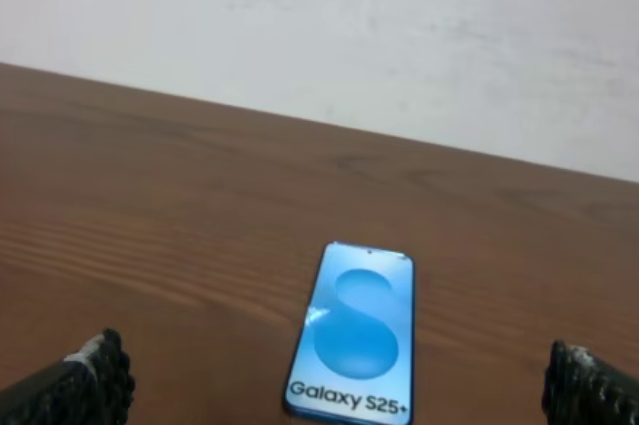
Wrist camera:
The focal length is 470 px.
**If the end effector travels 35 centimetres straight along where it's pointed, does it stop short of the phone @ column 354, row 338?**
No

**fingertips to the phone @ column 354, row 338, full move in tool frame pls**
It's 0.9 centimetres right, 14.3 centimetres down and 16.9 centimetres forward.

